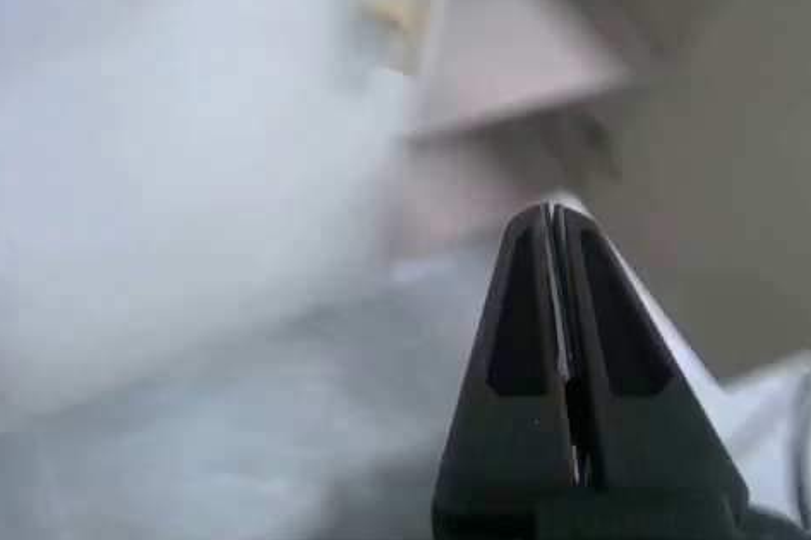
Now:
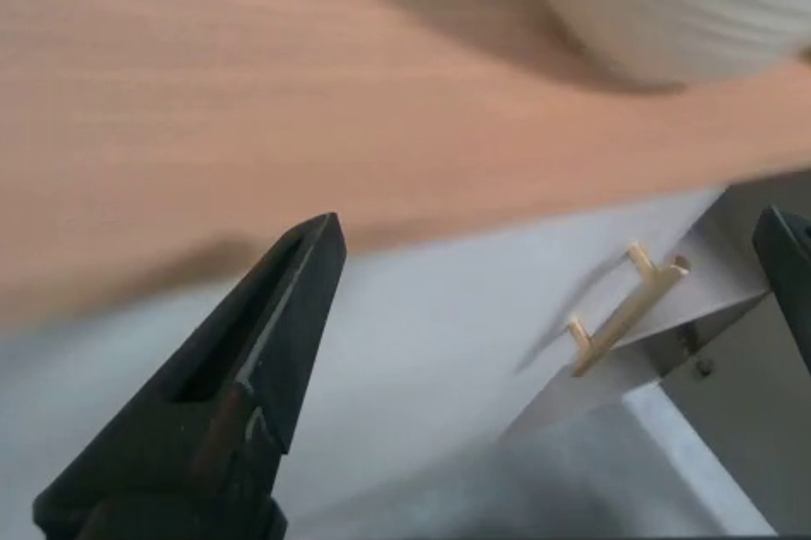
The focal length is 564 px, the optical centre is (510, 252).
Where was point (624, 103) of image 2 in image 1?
out of view
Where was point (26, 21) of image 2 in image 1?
out of view
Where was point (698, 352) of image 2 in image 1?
[610, 151]
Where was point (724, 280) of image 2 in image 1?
[615, 51]
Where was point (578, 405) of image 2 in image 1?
[487, 210]
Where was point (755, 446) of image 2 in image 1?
[660, 235]
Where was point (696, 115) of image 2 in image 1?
out of view
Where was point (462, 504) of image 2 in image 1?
[378, 314]
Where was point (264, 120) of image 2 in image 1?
out of view
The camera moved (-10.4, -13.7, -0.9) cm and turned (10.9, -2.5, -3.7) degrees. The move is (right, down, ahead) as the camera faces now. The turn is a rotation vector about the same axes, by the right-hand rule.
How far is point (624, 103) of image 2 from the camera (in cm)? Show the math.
Same point in image 1: out of view, so can't triangulate
Depth: about 21.0 cm
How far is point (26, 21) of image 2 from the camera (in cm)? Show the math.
Same point in image 1: out of view, so can't triangulate
Depth: about 14.6 cm
